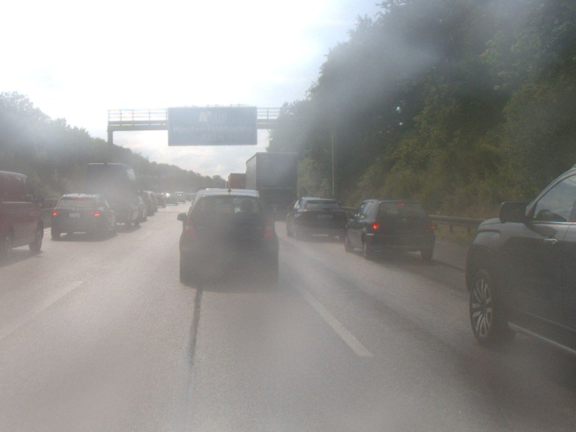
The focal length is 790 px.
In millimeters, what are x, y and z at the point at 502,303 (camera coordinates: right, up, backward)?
(2105, -817, -7945)

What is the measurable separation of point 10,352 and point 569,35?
2473 cm

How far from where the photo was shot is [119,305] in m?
10.6

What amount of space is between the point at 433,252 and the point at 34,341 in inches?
482

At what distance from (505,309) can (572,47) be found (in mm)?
25612

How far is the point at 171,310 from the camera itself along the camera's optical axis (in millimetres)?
10321

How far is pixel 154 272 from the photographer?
1511 cm

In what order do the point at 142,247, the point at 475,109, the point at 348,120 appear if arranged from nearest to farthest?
the point at 142,247 < the point at 475,109 < the point at 348,120

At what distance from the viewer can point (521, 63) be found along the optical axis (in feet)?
126

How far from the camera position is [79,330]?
8.65m

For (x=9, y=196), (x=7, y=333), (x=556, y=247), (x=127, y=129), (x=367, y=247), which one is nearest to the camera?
(x=556, y=247)

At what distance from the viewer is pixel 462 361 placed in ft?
24.6

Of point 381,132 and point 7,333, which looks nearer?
point 7,333

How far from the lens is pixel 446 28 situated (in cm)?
4803

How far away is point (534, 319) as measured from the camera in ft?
24.3

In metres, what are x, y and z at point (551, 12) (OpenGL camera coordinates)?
(9.38, 6.94, -28.60)

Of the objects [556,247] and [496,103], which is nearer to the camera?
[556,247]

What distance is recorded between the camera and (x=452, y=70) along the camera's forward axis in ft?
150

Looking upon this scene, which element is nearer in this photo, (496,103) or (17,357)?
(17,357)

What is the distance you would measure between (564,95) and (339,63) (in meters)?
44.6

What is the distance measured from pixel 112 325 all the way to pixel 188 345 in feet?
5.00

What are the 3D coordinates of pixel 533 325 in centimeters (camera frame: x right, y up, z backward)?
(227, -97, -751)

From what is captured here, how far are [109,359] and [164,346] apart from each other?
80 cm
